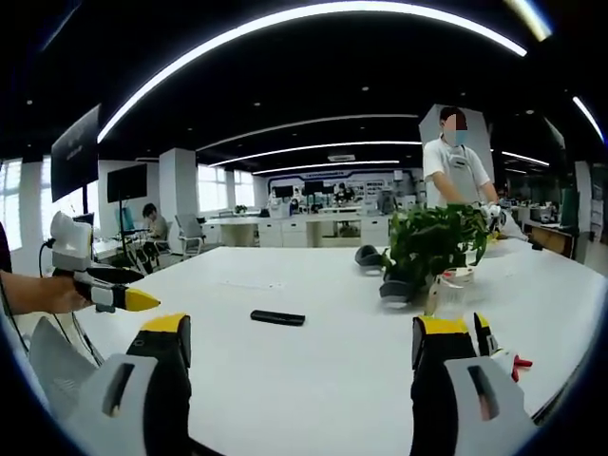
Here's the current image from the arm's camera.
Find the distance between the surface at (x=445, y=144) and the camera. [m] Estimated at 0.971 m.
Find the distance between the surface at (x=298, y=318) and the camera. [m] Estimated at 0.483 m.
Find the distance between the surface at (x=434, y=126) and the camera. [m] Estimated at 2.004 m.
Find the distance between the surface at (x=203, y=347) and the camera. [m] Estimated at 0.365 m.
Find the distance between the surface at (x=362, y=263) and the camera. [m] Estimated at 0.793 m.
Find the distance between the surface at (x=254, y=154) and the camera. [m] Estimated at 4.916 m.
